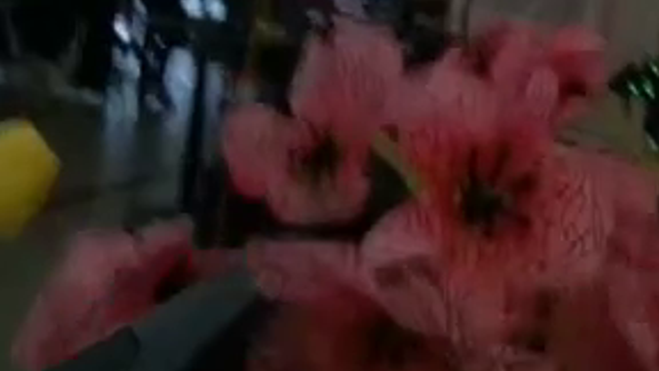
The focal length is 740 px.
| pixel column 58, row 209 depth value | 3.43 m |
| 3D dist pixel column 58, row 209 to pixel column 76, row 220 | 0.14 m |
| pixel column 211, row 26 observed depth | 2.86 m |
